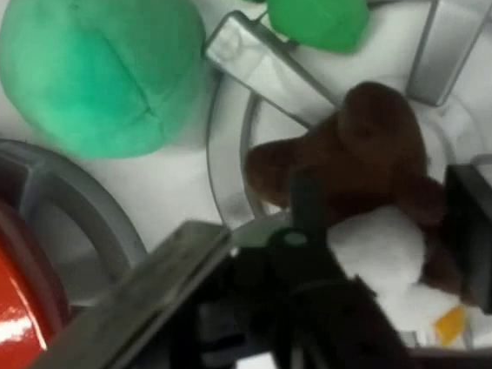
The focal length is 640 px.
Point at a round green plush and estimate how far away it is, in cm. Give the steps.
Location: (99, 40)
Endpoints: (4, 16), (197, 94)
Apparent size = √((197 - 4)² + (94 - 16)²) = 208 px
True size ≈ 6.3 cm
Distance = focal length · true size / apparent size = 640 · 6.3 / 208 = 19.4 cm
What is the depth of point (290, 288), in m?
0.105
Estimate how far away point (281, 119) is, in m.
0.229
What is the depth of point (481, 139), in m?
0.207
